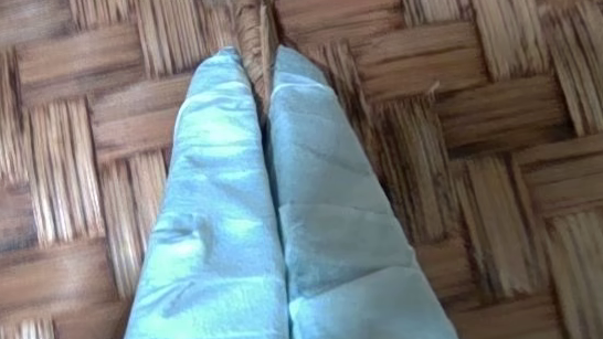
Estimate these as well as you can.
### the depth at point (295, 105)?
About 0.116 metres.

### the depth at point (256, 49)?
About 0.133 metres.

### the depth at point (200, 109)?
About 0.116 metres.

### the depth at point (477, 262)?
About 0.139 metres.

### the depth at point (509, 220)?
About 0.140 metres.

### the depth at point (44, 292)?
About 0.131 metres.

